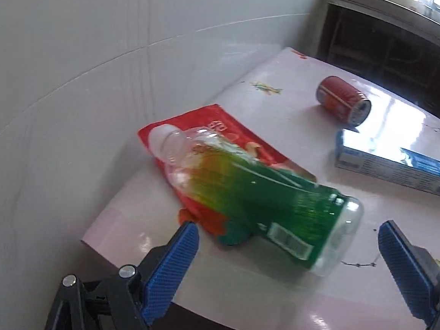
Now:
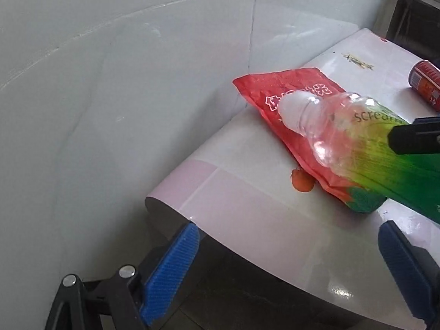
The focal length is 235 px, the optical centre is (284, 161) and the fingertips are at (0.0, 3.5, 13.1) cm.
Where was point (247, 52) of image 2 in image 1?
[150, 102]
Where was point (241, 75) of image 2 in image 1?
[144, 125]
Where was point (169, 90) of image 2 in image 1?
[84, 150]
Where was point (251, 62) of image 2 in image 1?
[156, 109]
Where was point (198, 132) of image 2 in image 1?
[115, 182]
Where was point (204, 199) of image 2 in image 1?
[113, 241]
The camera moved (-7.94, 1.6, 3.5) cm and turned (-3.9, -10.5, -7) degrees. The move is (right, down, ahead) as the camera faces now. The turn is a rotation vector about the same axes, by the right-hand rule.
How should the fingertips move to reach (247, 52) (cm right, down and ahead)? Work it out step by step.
Same point in image 1: (150, 102)
Lens distortion: too large to triangulate
Estimated depth ≈ 28.9 cm
Right of the camera ≈ -5.0 cm
Down from the camera ≈ -14.7 cm
From the fingertips = (right, down, depth) − fingertips = (-5.0, -14.7, 28.9) − (0.0, 3.5, 13.1) = (-5.0, -18.2, 15.8) cm
Is that point where the fingertips would close? no
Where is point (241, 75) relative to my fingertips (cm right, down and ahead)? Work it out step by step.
Same point in image 1: (144, 125)
Lens distortion: too large to triangulate
Estimated depth ≈ 30.2 cm
Right of the camera ≈ -5.9 cm
Down from the camera ≈ -11.7 cm
From the fingertips = (right, down, depth) − fingertips = (-5.9, -11.7, 30.2) − (0.0, 3.5, 13.1) = (-5.9, -15.2, 17.1) cm
Is that point where the fingertips would close? no
